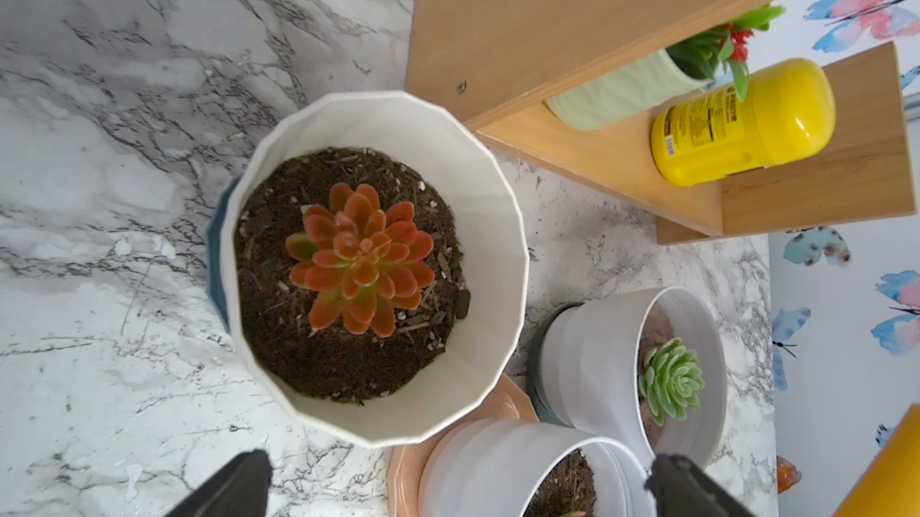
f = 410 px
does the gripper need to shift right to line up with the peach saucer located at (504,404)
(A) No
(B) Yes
(B)
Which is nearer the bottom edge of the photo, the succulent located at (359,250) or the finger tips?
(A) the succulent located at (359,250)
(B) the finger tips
(B)
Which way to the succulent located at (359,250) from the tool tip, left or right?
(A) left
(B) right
(A)
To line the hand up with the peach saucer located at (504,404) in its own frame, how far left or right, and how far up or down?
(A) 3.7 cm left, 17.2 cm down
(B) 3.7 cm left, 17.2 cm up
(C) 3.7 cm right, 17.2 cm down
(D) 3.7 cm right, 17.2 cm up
(C)
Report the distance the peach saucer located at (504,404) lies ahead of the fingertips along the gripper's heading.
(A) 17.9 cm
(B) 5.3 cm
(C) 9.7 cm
(A)
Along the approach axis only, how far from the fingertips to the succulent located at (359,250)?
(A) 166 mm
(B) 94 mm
(B)
